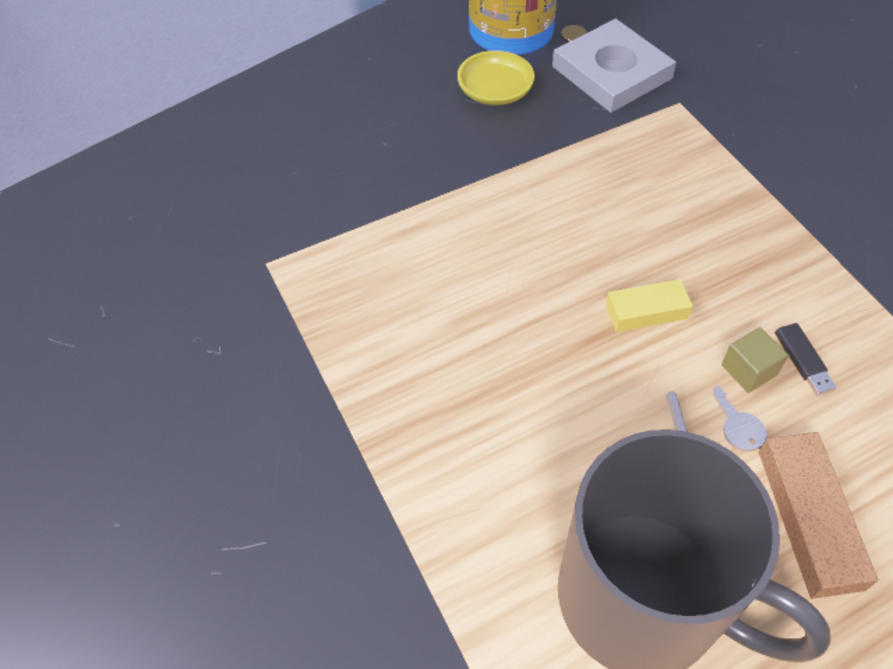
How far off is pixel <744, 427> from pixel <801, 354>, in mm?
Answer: 62 mm.
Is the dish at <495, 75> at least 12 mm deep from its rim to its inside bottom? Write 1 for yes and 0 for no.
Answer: 0
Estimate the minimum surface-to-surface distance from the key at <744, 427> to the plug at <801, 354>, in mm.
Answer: 40 mm.
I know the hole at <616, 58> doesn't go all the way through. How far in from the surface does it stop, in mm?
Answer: 14 mm.
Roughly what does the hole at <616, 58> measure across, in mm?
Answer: 33 mm.
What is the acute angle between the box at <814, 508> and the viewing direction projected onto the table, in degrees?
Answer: 3°.
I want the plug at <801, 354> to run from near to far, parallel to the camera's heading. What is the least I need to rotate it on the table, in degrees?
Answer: 13°.
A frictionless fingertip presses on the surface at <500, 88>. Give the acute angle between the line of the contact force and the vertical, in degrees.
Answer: 0°.
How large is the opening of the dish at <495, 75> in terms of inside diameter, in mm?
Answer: 54 mm.
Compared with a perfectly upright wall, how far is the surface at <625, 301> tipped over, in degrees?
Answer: 90°.
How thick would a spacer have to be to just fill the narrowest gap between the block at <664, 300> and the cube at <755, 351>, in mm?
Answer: 37 mm.
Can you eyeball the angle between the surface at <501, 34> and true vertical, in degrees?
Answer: 1°.
